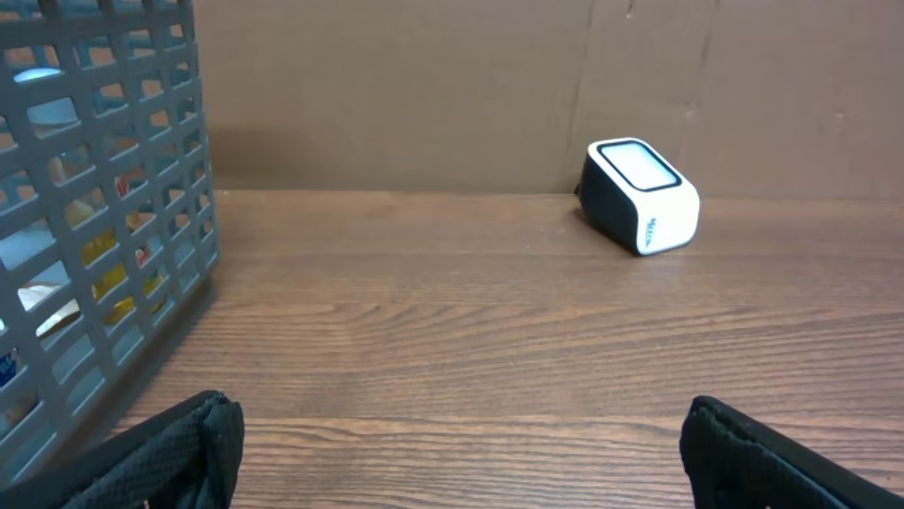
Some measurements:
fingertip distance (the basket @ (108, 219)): 0.241 m.
